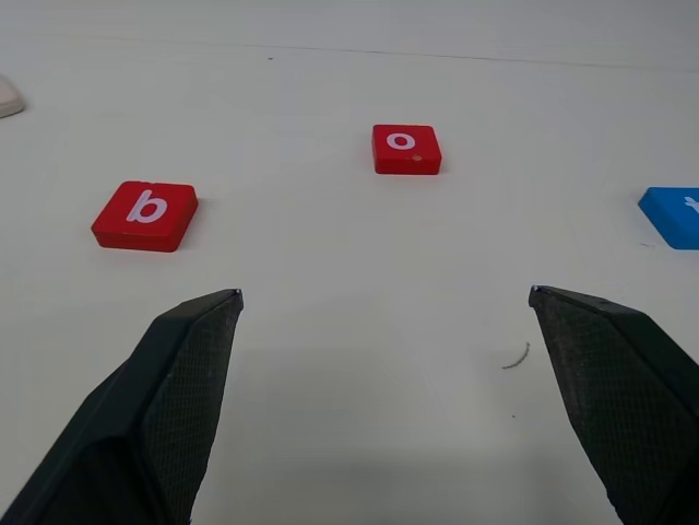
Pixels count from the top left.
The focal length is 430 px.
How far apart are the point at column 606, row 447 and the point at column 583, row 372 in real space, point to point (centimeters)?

1.4 cm

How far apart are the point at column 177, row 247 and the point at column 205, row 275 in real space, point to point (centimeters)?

2.0 cm

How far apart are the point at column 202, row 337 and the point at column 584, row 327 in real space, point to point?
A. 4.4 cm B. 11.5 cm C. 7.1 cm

C

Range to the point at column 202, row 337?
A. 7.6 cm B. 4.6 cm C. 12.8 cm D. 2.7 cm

A

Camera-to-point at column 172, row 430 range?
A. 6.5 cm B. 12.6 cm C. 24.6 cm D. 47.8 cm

A

